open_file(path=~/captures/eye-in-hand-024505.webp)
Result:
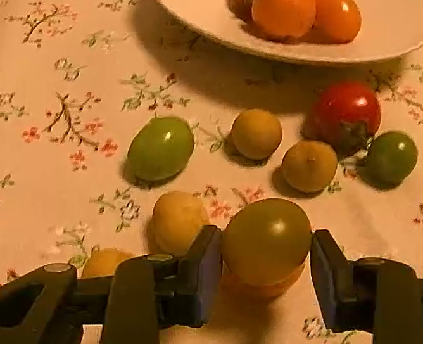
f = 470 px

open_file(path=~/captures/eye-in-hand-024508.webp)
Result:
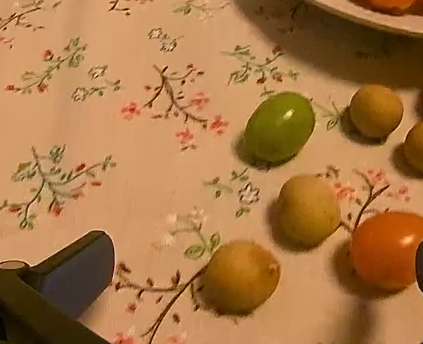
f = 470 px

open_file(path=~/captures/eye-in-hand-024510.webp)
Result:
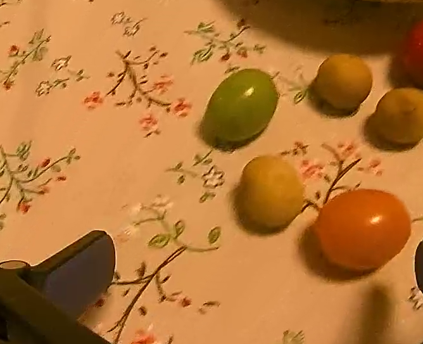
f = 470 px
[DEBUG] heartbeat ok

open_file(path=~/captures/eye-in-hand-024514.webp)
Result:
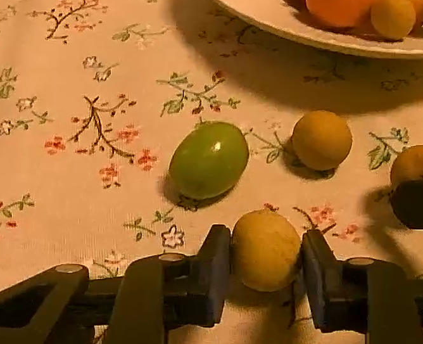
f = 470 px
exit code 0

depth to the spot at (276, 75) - 25.0 cm
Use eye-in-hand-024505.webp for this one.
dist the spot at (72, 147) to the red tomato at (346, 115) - 14.6 cm
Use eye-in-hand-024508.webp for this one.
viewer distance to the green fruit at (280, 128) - 20.7 cm
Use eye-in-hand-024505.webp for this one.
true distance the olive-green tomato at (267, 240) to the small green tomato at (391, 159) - 11.3 cm
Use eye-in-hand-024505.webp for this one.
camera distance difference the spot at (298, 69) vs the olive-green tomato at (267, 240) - 15.7 cm
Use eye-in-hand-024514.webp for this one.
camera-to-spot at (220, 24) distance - 28.1 cm
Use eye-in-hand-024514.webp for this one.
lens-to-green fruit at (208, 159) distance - 18.7 cm
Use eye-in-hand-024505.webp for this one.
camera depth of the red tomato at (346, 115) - 23.9 cm
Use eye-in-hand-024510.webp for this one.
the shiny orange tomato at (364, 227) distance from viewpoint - 16.0 cm
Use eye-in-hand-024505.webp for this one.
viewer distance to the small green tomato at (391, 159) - 22.8 cm
